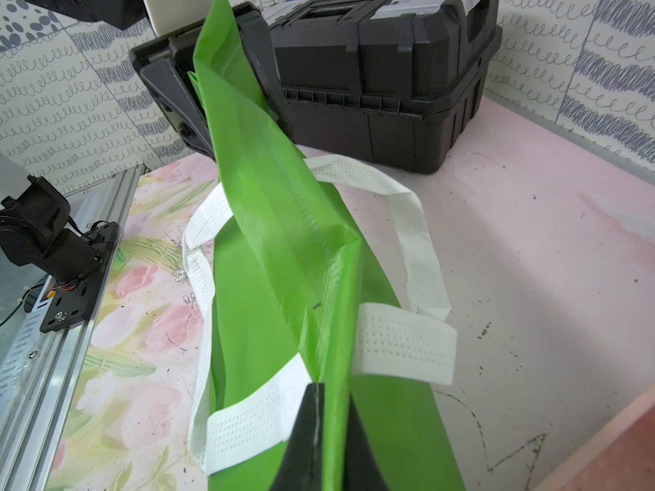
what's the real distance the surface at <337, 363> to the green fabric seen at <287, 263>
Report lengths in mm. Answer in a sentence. Measured point to point, the surface at <337, 363> and the green fabric seen at <287, 263> are 39 millimeters apart.
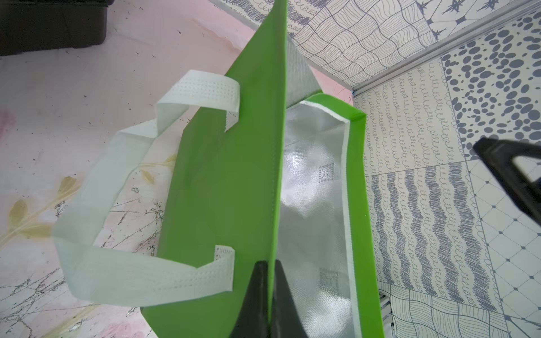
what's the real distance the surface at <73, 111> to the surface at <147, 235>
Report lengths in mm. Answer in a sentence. Measured point to point, the surface at <73, 111> and the surface at <147, 235> are 183 millimeters apart.
